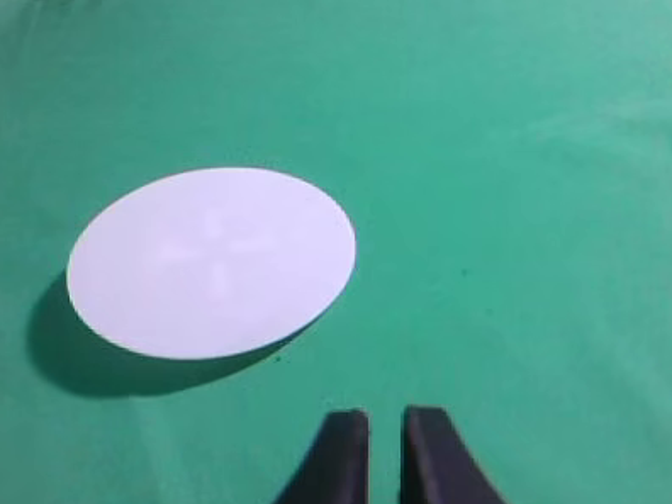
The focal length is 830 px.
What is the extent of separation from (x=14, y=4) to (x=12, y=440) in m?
0.443

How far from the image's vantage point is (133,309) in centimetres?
33.4

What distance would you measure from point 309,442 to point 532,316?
0.305 ft

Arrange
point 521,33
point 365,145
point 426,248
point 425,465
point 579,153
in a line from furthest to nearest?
point 521,33 > point 365,145 > point 579,153 > point 426,248 > point 425,465

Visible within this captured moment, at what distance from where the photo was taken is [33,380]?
0.328 metres

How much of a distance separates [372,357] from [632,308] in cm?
9.5

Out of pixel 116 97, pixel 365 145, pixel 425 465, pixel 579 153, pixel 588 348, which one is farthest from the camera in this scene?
pixel 116 97

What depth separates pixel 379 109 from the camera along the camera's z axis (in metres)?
0.435

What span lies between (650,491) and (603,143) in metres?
0.181

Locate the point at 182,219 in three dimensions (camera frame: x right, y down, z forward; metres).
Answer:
(-0.068, -0.014, 0.375)

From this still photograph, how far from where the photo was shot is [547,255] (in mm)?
326

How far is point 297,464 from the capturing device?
274 mm

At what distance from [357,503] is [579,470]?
180 mm

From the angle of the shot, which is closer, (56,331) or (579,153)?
(56,331)

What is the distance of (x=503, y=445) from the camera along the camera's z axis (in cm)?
26.4

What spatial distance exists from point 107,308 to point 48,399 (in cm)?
4.1

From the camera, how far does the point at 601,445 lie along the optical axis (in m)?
0.257

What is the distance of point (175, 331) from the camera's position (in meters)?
0.323

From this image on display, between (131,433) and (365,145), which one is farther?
(365,145)

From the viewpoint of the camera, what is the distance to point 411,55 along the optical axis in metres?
0.474

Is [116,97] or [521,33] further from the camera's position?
[116,97]

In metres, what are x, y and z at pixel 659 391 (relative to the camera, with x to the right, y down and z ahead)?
(0.105, 0.045, 0.267)

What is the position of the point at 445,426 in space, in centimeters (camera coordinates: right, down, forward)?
(1.5, 2.3, 11.0)
